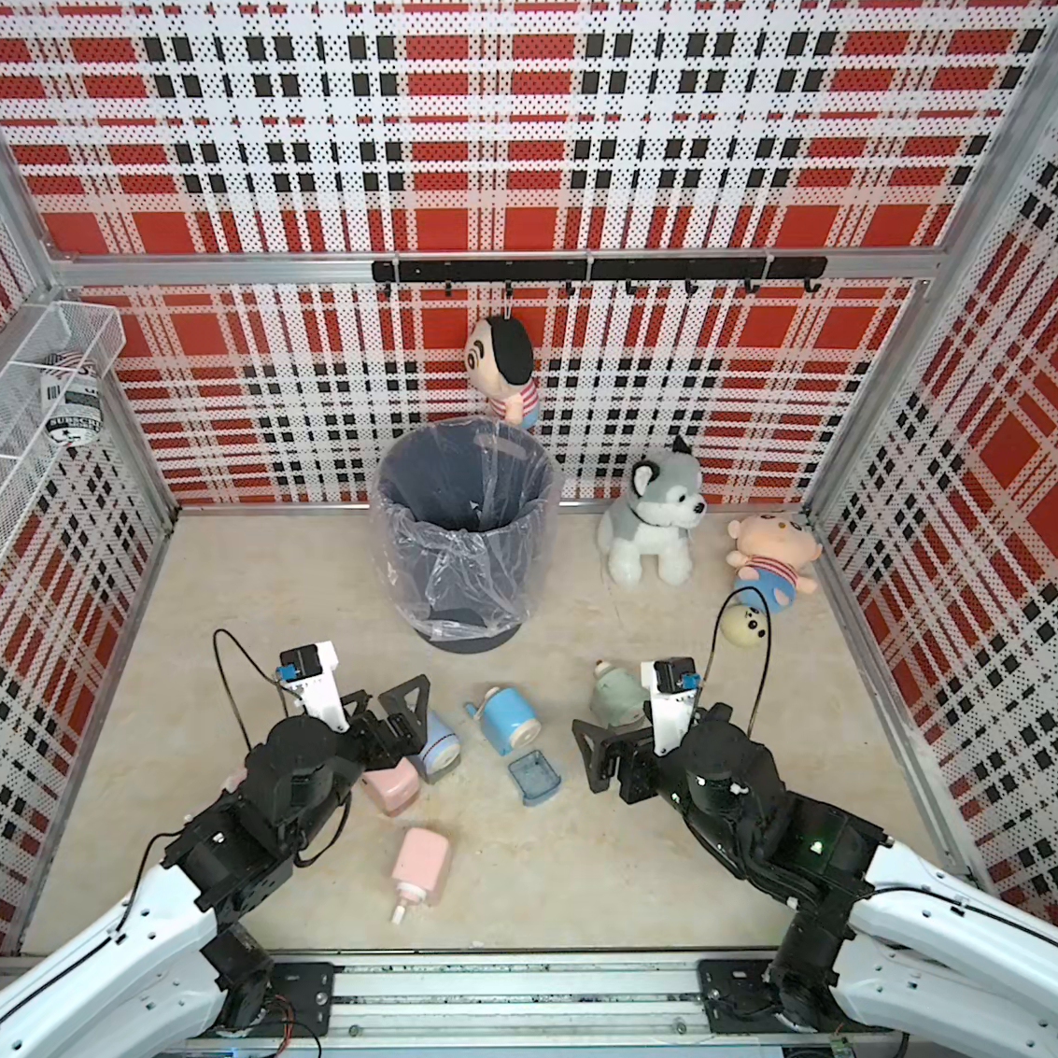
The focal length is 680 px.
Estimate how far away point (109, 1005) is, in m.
0.486
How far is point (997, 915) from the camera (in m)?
0.484
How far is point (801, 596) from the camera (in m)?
1.051
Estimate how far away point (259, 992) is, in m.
0.661
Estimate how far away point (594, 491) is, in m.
1.286
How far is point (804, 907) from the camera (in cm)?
53.7
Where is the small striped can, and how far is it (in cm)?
(73, 412), 77.9 cm
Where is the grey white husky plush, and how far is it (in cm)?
(655, 519), 102.6 cm
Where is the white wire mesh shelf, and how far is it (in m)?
(26, 417), 0.816 m
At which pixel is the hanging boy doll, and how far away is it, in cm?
(511, 388), 94.6 cm
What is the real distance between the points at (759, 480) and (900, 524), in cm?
25.0
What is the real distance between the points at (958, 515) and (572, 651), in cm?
55.8
